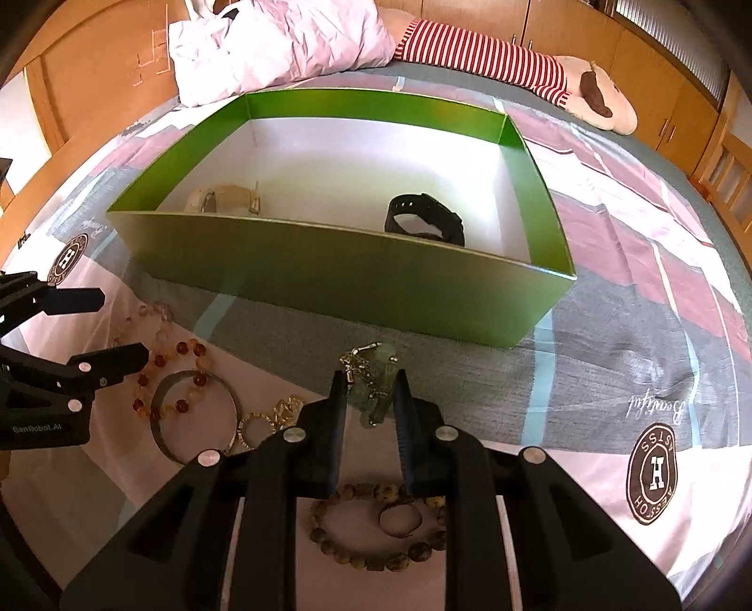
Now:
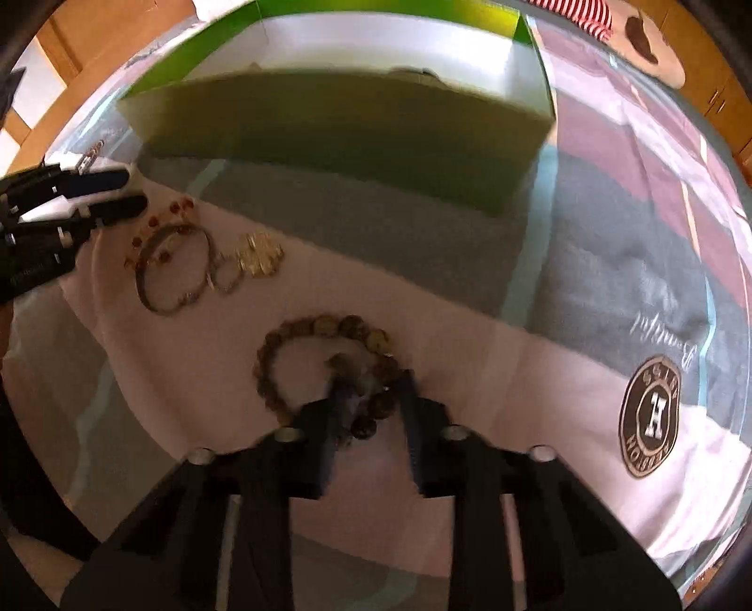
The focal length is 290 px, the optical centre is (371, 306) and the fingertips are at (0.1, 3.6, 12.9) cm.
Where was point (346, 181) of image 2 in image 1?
[365, 331]
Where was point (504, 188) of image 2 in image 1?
[520, 333]
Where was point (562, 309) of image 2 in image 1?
[570, 419]
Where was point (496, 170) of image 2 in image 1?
[513, 319]
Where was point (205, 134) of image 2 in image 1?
[210, 268]
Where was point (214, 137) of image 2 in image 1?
[216, 272]
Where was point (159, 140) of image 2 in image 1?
[151, 258]
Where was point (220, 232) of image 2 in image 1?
[241, 385]
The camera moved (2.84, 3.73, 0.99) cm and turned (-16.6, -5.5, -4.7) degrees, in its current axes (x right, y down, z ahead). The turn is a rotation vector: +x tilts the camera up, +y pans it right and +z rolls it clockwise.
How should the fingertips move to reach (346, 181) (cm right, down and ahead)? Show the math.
Match in image 1: (365, 331)
Lens distortion: too large to triangulate
Depth ≈ 15.1 cm
Right of the camera ≈ -1.4 cm
Down from the camera ≈ -7.0 cm
From the fingertips = (right, down, depth) - fingertips = (-1.4, -7.0, 15.1) - (0.1, 3.6, 12.9) = (-1.5, -10.6, 2.2) cm
Between the fingers? no
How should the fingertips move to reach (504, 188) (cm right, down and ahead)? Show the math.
Match in image 1: (520, 333)
Lens distortion: too large to triangulate
Depth ≈ 12.0 cm
Right of the camera ≈ 6.3 cm
Down from the camera ≈ -5.7 cm
From the fingertips = (right, down, depth) - fingertips = (6.3, -5.7, 12.0) - (0.1, 3.6, 12.9) = (6.2, -9.3, -0.9) cm
Between the fingers? no
